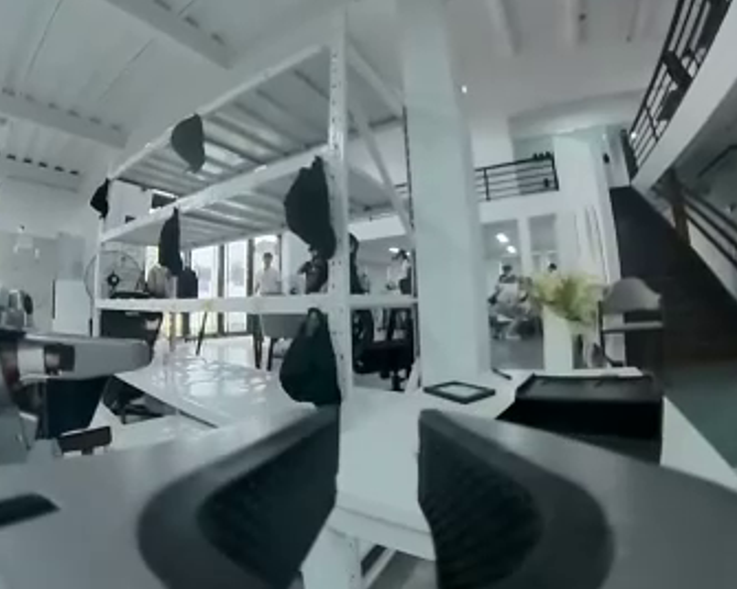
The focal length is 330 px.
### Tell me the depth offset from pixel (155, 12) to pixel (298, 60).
-47.9 cm

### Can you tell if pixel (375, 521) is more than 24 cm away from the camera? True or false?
true

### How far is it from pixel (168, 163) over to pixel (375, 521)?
202.0 cm

